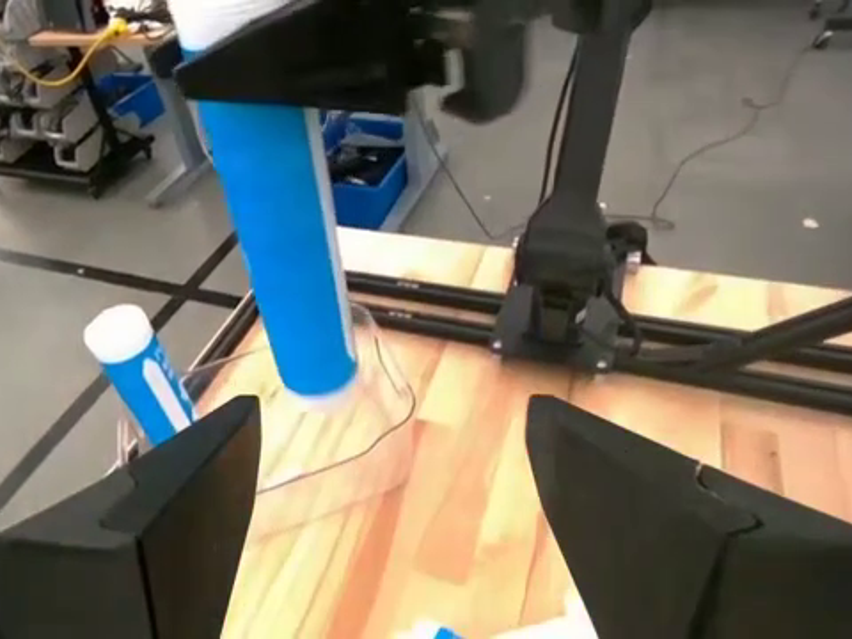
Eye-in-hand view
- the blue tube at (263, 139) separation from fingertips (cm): 15.7
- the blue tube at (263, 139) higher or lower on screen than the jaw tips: higher
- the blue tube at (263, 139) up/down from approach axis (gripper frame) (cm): 4.7 up
